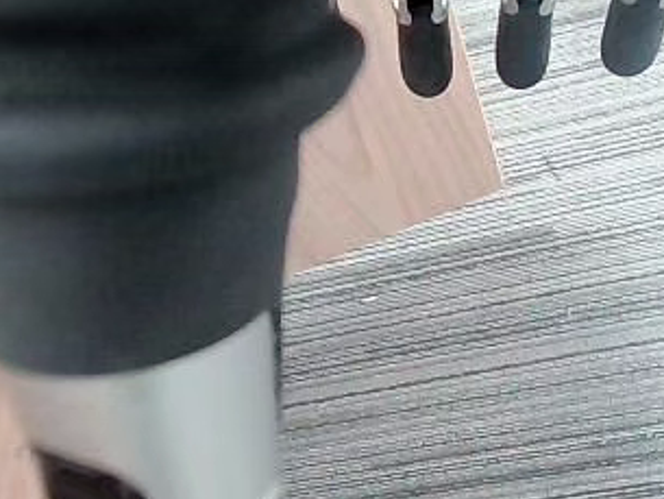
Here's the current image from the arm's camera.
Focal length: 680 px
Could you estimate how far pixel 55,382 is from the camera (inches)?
2.5 inches
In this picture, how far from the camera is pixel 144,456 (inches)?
2.6 inches
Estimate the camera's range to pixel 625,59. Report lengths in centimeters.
17.5 centimeters
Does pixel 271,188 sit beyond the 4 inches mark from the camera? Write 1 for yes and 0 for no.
0
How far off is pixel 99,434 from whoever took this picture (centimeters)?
6.6 centimeters
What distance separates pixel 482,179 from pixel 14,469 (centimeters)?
41.3 centimeters
